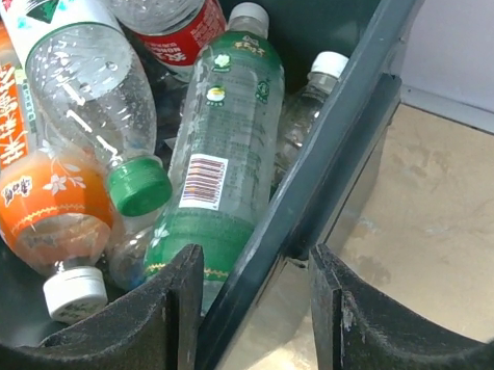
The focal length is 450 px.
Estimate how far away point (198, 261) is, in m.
0.13
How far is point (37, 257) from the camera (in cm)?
23.6
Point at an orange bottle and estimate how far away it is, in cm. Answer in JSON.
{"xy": [58, 218], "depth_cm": 23.5}
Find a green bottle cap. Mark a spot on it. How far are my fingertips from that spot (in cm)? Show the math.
Where the fingertips would meet: pixel (256, 252), depth ≈ 15.0 cm
Green bottle cap: pixel (137, 183), depth ≈ 22.1 cm
Ahead = object depth − fingertip depth = 22.1 − 15.0 = 7.1 cm
Right of the fingertips ≈ -5.9 cm
Down from the fingertips ≈ -2.6 cm
Distance = √(ahead² + right² + down²) = √(7.1² + (-5.9)² + (-2.6)²) = 9.6 cm
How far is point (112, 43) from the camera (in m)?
0.24
